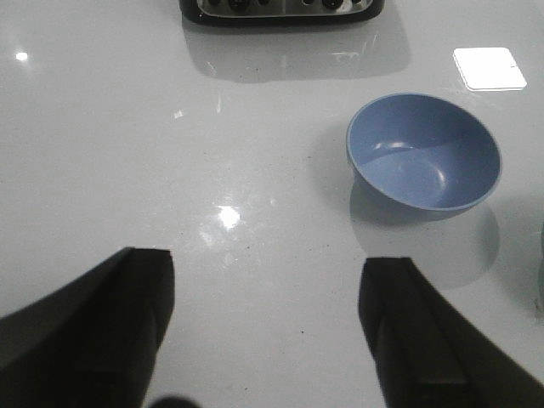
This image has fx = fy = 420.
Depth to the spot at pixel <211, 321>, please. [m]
Around 0.340 metres.

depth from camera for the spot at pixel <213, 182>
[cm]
41.7 centimetres or so.

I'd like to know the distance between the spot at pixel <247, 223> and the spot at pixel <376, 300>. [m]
It comes to 0.298 metres.

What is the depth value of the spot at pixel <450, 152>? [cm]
It's about 42.0 centimetres away.

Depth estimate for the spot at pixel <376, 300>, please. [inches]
The depth is 3.8 inches.

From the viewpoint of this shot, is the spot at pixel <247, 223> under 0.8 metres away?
Yes

